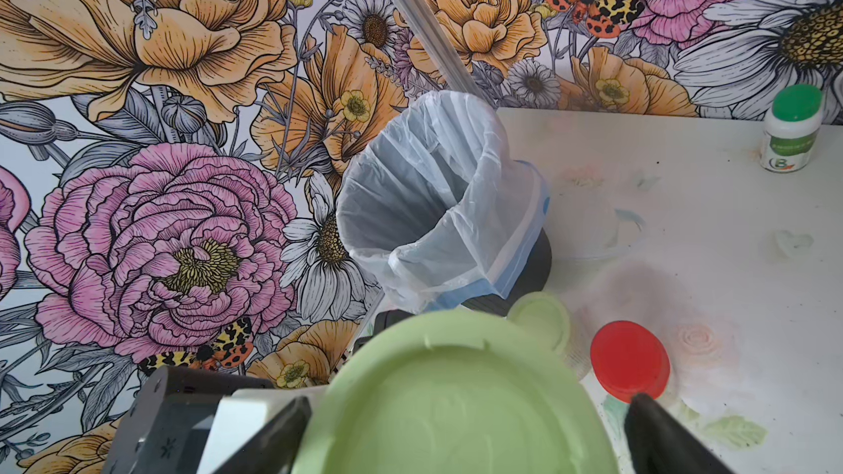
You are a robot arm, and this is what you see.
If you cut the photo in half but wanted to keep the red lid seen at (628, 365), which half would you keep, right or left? right
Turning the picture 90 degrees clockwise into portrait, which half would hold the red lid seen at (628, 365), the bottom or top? bottom
